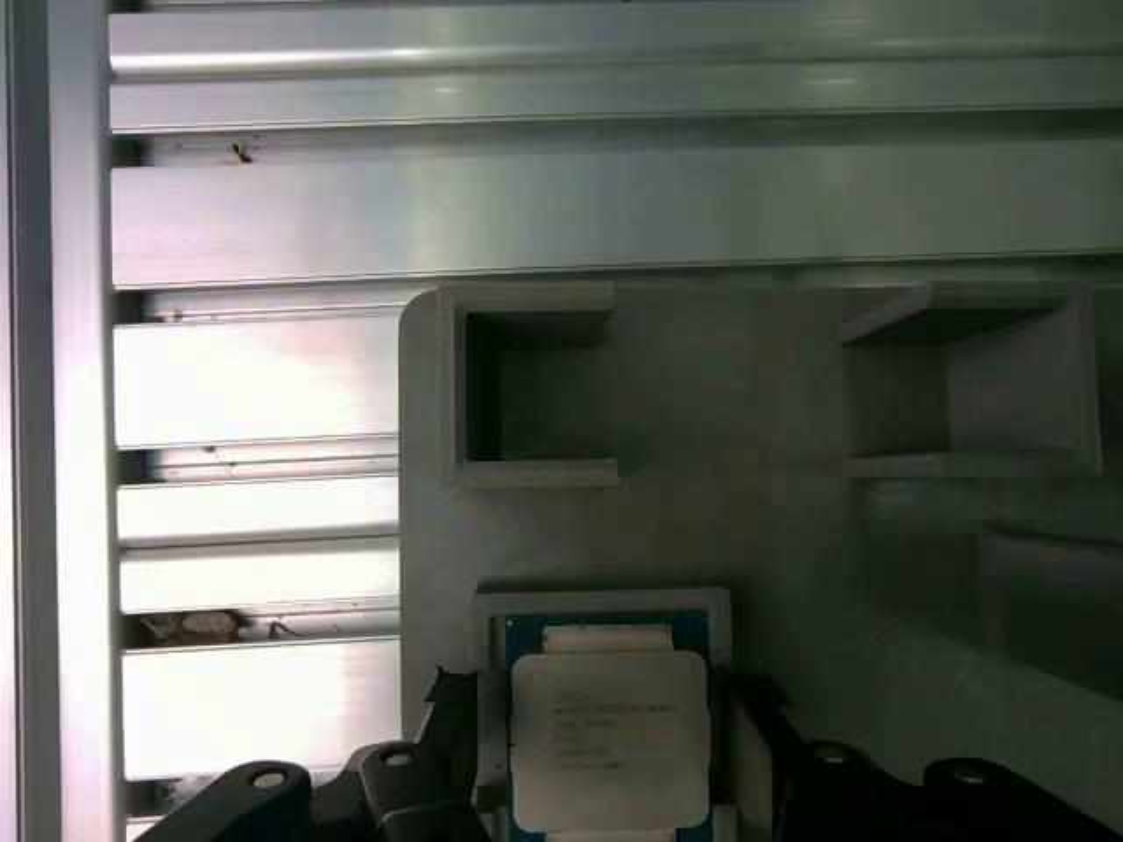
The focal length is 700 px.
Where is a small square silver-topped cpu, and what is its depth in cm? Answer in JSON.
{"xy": [609, 727], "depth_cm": 14.9}
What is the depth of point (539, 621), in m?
0.153
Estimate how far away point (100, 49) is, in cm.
17.3
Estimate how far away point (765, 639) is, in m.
0.167
